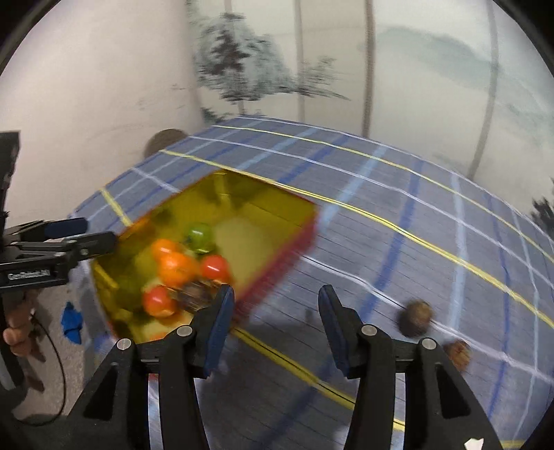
**What's the depth to the spot at (245, 102)?**
127.0 centimeters

**depth of the spot at (329, 305)**
9.3 centimeters

**Would you say the spot at (224, 95) lies more than 78 centimeters from where the camera is?**
yep

**depth of the spot at (382, 328)**
17.1 centimeters

**Tell me the distance between the camera and the spot at (232, 349).**
16.9 centimeters

**Hey, which is nearer the camera, the spot at (200, 89) or the spot at (422, 146)?**
the spot at (422, 146)

